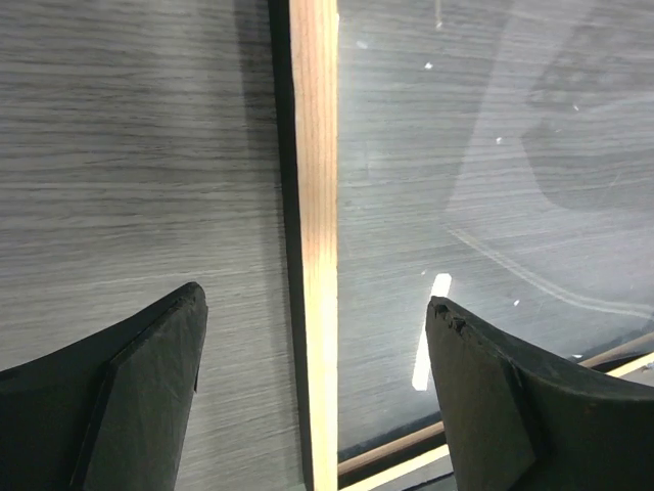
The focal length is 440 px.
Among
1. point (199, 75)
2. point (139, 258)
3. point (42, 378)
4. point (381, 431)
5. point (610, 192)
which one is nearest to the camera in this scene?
point (42, 378)

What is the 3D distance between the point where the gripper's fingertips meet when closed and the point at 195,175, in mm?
61

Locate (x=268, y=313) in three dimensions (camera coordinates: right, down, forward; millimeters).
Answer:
(-27, 31, 201)

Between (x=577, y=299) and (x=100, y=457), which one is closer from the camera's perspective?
(x=100, y=457)

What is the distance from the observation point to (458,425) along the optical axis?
0.115 m

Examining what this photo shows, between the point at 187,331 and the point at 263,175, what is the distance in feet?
0.220

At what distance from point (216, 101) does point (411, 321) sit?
0.159m

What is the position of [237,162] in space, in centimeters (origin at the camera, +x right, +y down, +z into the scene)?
(-3.2, -3.0, 15.9)

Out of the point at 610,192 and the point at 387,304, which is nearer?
the point at 387,304

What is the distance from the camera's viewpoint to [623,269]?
0.310 meters

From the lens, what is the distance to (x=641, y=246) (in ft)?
0.993

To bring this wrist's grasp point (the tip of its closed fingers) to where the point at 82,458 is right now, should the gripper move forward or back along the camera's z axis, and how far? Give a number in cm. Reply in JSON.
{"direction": "back", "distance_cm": 7.8}

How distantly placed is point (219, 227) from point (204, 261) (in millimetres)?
16

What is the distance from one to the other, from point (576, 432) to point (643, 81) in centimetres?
22.9

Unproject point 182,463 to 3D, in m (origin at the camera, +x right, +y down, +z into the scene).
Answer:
(-0.076, 0.115, 0.231)

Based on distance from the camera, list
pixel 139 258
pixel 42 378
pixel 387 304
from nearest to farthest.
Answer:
pixel 42 378 < pixel 139 258 < pixel 387 304

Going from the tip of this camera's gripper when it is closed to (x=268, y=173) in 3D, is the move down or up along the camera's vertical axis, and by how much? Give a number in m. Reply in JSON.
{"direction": "up", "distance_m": 0.046}

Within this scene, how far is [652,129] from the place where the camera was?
0.243 m

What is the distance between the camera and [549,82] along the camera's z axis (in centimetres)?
19.8

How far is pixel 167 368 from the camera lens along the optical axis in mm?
109

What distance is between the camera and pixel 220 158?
0.156m

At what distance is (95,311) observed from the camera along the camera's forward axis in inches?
6.57

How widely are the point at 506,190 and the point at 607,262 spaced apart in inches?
5.12

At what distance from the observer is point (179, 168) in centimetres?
15.2

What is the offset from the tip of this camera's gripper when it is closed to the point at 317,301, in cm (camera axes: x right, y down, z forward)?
(-0.1, 0.4, 3.4)

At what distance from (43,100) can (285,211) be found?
0.282 ft

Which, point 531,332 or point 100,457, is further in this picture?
point 531,332
